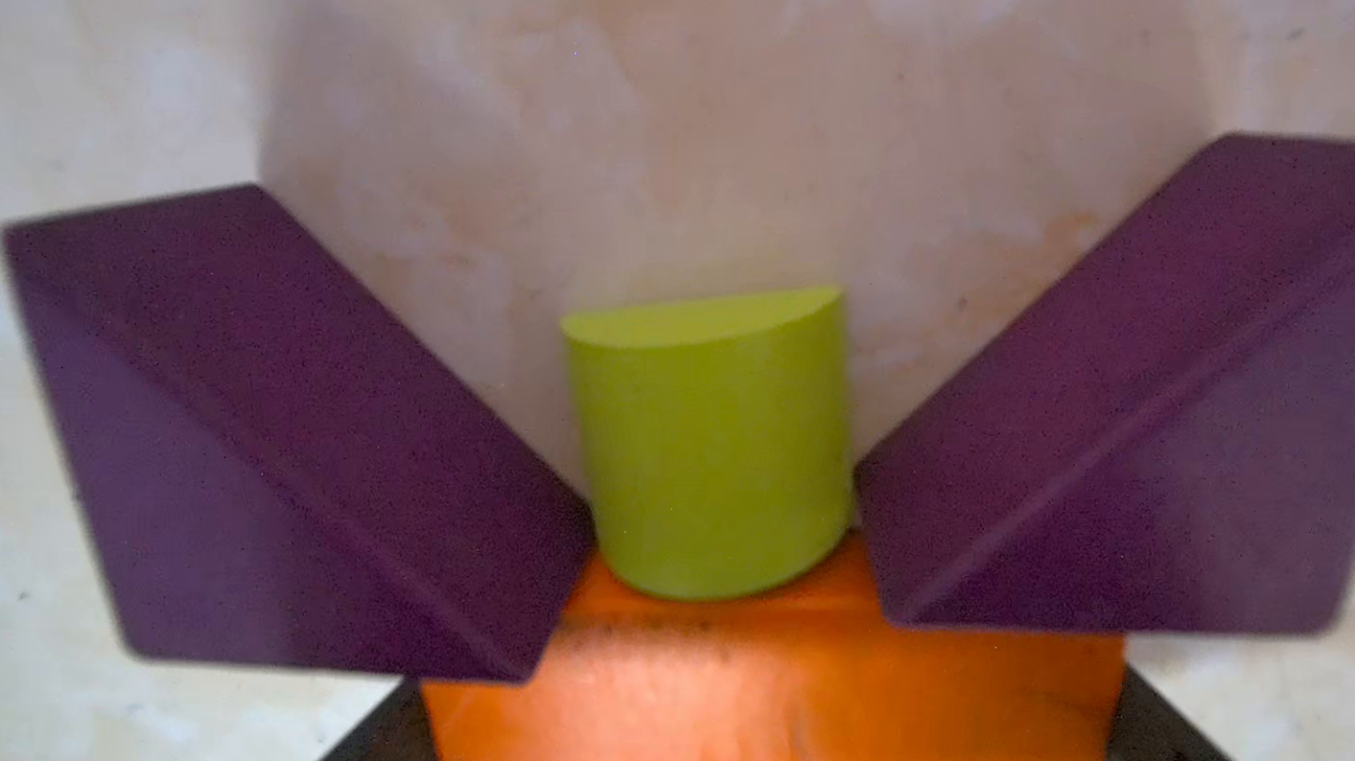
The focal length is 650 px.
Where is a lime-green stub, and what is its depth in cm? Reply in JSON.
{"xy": [710, 448], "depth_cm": 6.8}
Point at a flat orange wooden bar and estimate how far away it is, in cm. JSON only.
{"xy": [770, 706], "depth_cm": 7.9}
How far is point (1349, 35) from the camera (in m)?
0.07
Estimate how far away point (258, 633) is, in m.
0.06
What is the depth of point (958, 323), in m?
0.08
